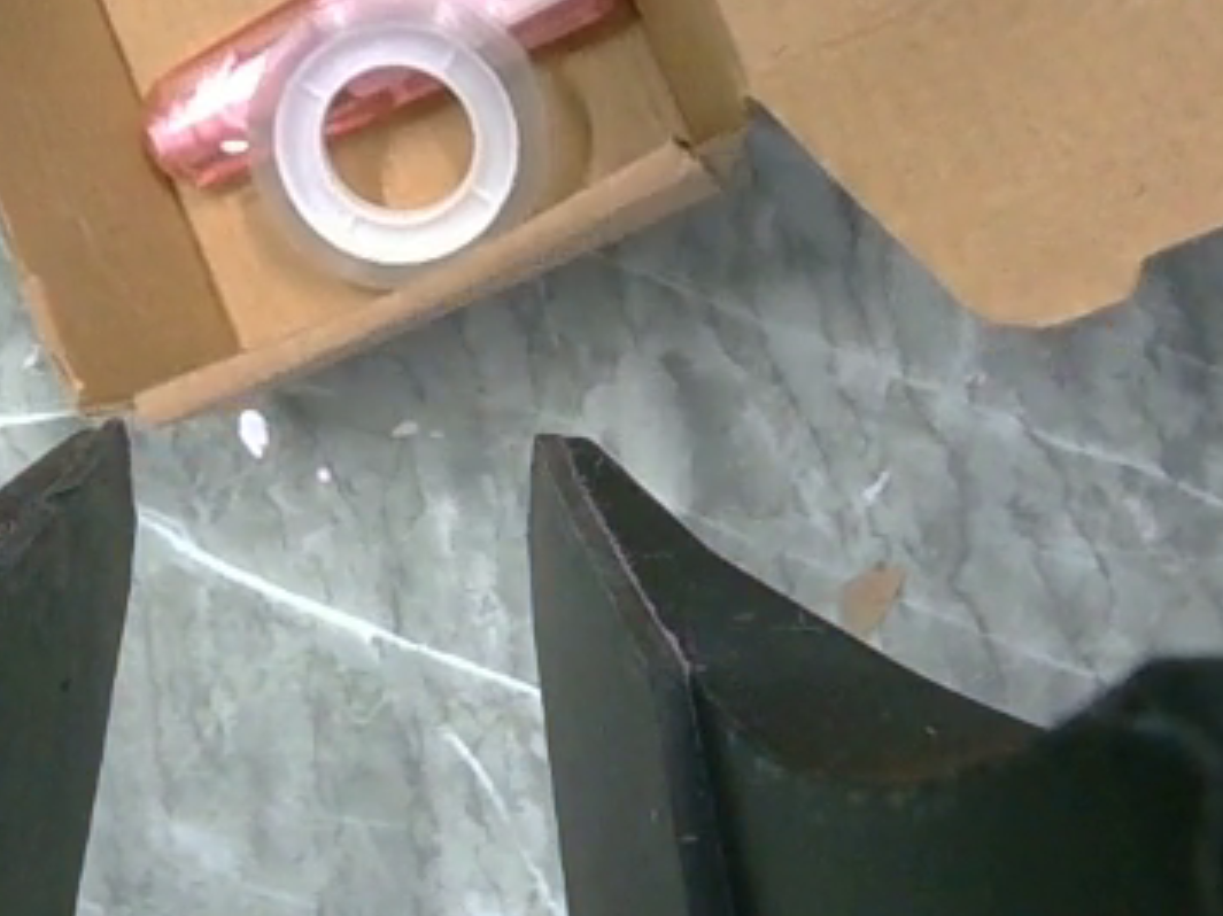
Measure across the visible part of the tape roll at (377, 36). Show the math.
Physical size ≈ 4.9 cm
Opposite edges: (264, 191), (529, 59)
Apparent size = sqrt((529 - 264)^2 + (191 - 59)^2) = 296 px
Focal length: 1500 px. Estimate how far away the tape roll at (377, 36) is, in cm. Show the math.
Depth = focal length * physical size / apparent size = 1500 * 4.9 / 296 = 24.8 cm
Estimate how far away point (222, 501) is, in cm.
27.8
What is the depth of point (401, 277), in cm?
25.5
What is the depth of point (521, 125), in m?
0.240
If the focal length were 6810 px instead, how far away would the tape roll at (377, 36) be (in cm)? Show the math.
Depth = focal length * physical size / apparent size = 6810 * 4.9 / 296 = 112.7 cm
